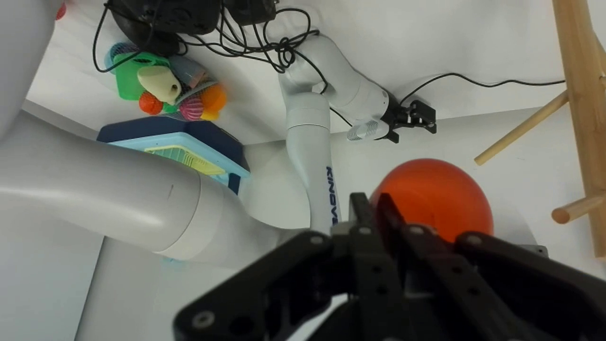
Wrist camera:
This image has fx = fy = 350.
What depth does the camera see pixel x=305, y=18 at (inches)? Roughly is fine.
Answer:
Looking through the camera, pixel x=305, y=18 is about 21in away.
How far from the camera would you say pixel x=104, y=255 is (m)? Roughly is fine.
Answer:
Seen from the camera, pixel x=104, y=255 lies at a depth of 1.20m.
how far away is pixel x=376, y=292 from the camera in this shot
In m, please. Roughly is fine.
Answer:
Seen from the camera, pixel x=376, y=292 lies at a depth of 0.09m.
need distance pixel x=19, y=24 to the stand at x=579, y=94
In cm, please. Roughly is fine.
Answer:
The straight-line distance between pixel x=19, y=24 and the stand at x=579, y=94 is 42cm.
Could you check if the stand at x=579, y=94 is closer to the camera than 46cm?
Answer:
yes
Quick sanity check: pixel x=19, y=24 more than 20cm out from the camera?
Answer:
yes
